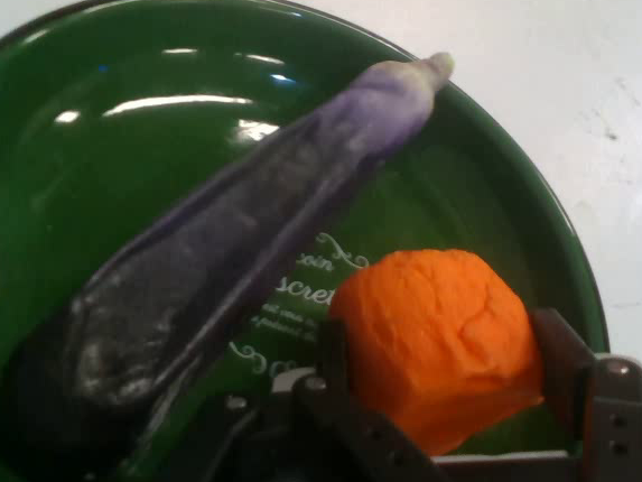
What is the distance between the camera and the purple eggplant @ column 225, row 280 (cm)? 19.3 cm, roughly.
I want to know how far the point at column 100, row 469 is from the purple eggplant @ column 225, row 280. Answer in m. Somewhere around 0.058 m.
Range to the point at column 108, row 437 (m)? Looks like 0.166 m.
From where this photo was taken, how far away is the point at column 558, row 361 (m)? Roughly 0.155 m.
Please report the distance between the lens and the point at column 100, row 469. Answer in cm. The depth is 17.1 cm.
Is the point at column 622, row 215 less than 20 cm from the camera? no
